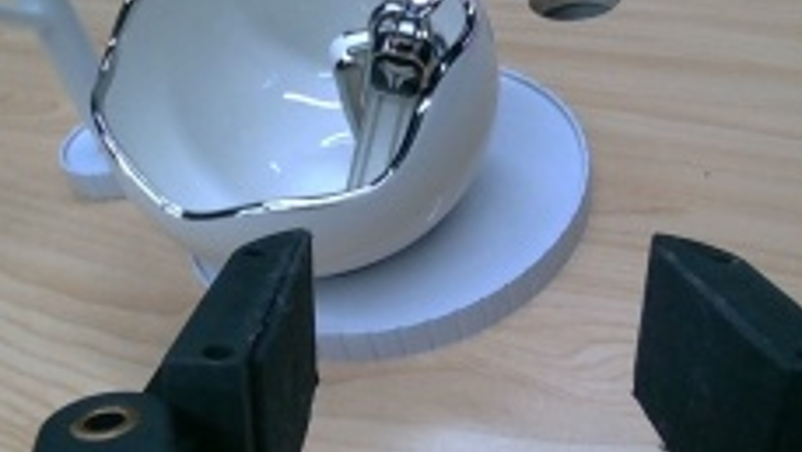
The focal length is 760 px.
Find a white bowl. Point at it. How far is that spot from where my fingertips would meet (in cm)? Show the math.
Where the fingertips would meet: at (475, 310), depth ≈ 11.2 cm
White bowl: at (229, 134), depth ≈ 30.4 cm
Ahead = object depth - fingertip depth = 30.4 - 11.2 = 19.2 cm
Right of the fingertips ≈ -8.3 cm
Down from the fingertips ≈ -5.9 cm
Straight-line distance = √(ahead² + right² + down²) = √(19.2² + (-8.3)² + (-5.9)²) = 21.7 cm
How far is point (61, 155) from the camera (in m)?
0.37
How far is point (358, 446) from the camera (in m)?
0.25
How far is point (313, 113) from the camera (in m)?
0.30
